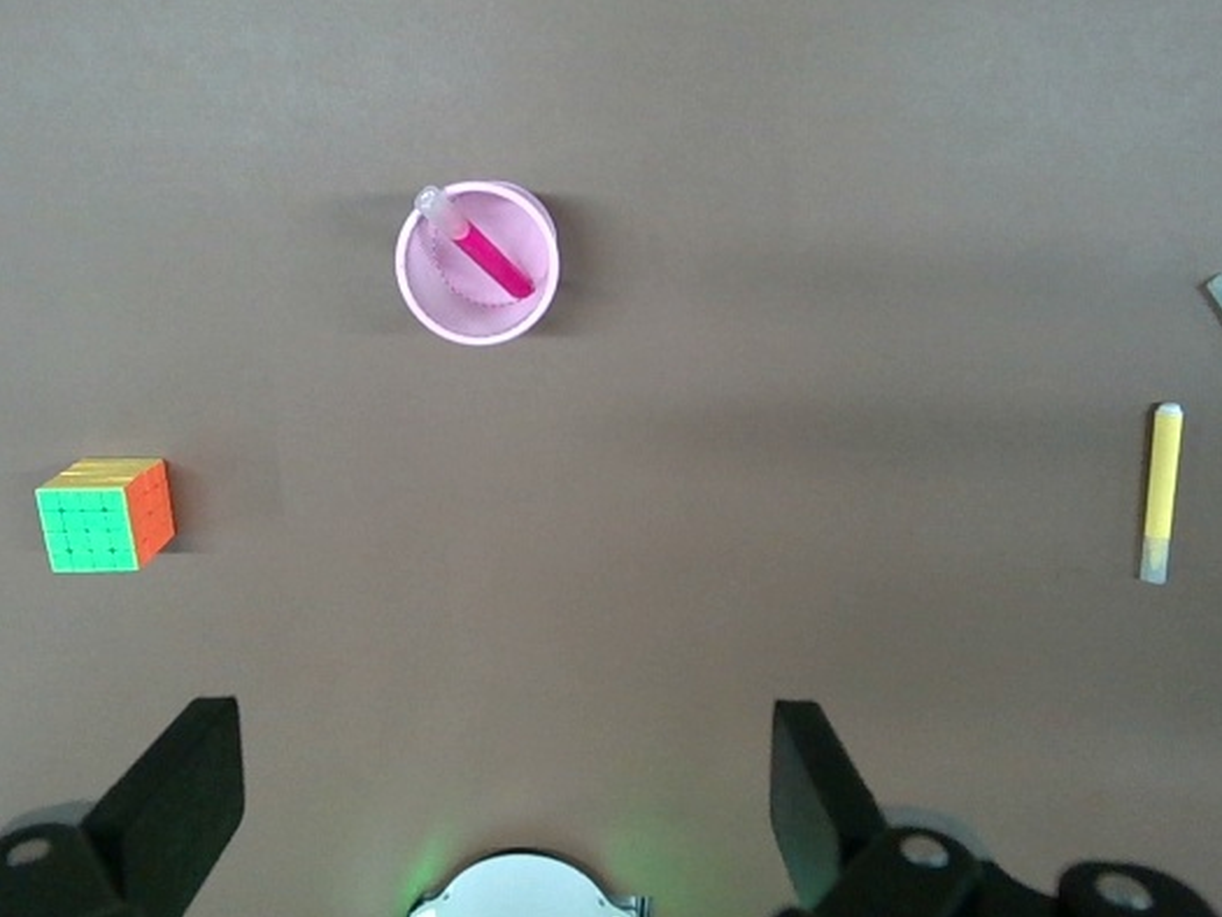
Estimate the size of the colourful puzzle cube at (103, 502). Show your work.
Physical size ≈ 7.8 cm
Opposite edges: (97, 460), (113, 570)
Size in the image = sqrt((113 - 97)^2 + (570 - 460)^2) = 111 px
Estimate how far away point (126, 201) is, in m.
0.582
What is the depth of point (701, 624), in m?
0.661
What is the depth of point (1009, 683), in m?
0.672
